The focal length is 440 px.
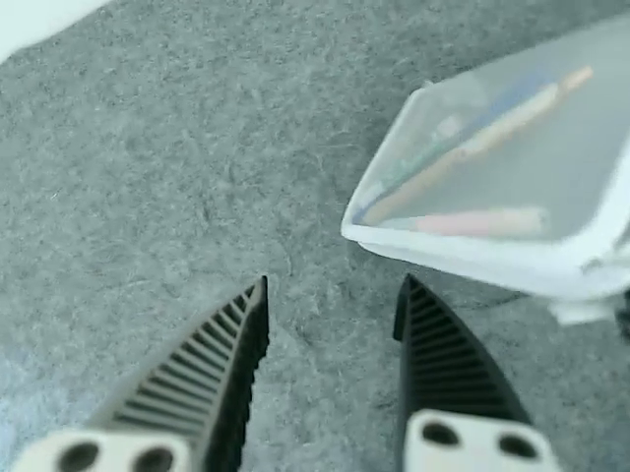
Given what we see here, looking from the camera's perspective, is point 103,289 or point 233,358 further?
point 103,289

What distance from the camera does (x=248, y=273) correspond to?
0.325m

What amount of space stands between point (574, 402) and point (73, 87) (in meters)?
0.447

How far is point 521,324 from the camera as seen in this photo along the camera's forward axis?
0.291 m

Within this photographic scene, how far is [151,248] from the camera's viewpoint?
347mm

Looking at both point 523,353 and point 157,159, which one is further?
point 157,159

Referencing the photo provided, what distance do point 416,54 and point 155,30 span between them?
0.703 ft

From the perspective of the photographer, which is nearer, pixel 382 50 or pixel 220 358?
pixel 220 358

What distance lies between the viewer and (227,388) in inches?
3.57

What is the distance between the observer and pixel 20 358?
0.357 m

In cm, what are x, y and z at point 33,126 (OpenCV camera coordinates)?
(-24.1, -9.7, 38.2)

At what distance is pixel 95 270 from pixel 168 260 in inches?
2.49

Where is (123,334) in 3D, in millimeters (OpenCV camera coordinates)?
(-147, 73, 342)

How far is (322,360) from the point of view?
30.8 cm

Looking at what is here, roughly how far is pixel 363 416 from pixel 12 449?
28.0 centimetres

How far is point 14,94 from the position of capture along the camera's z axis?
389 mm

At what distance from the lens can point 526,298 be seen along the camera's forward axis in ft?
0.960
